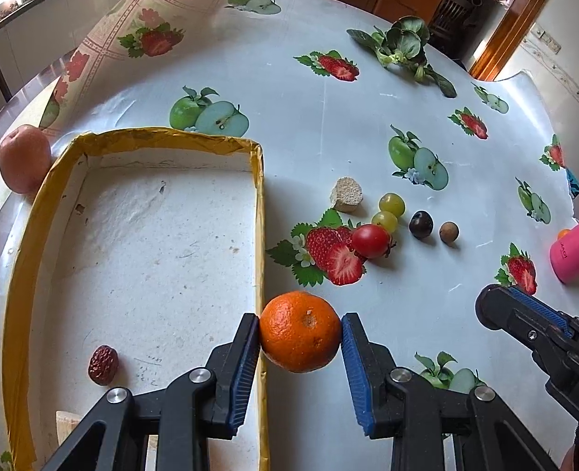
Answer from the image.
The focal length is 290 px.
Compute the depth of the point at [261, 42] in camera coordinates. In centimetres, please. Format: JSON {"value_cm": 32.8}
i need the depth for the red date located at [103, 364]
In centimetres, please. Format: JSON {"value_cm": 15.0}
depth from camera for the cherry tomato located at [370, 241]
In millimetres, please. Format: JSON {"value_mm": 233}
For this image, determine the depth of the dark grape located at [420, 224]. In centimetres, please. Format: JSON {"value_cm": 25.8}
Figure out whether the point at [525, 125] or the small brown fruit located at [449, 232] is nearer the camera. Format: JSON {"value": "small brown fruit located at [449, 232]"}
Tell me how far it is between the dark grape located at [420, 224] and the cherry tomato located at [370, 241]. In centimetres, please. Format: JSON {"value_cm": 6.7}
